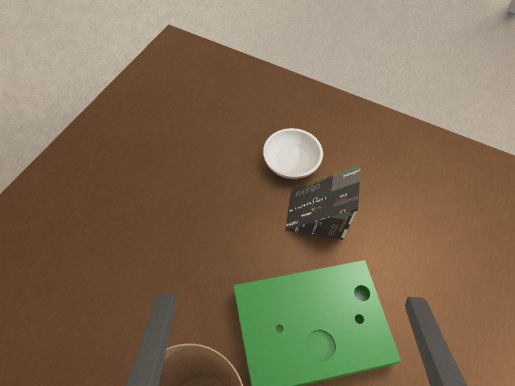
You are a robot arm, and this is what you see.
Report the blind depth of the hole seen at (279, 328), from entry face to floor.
0.005 m.
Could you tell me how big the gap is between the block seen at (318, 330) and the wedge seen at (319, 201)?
0.040 m.
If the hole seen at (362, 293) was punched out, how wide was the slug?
0.018 m.
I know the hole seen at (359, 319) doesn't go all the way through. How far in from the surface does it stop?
0.012 m.
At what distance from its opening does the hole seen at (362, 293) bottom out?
0.015 m.
